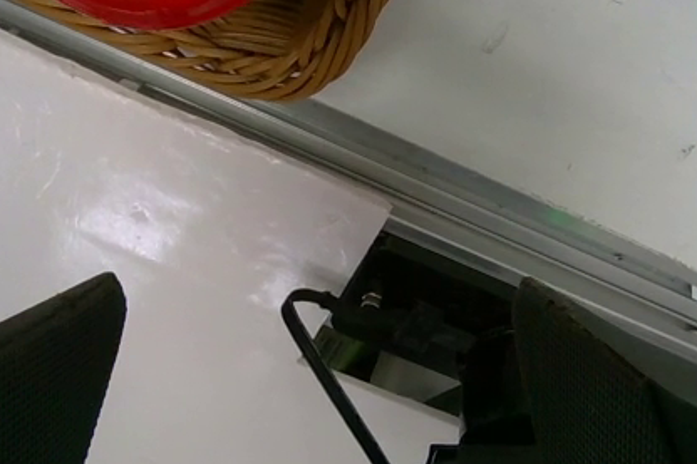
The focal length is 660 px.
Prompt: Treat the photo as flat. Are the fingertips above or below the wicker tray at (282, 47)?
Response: In the photo, the fingertips are below the wicker tray at (282, 47).

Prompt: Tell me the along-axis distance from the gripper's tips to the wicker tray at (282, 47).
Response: 3.8 in ahead.

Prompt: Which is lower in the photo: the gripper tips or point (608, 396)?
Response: Point (608, 396) is lower in the photo.

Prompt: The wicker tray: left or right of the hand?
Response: left

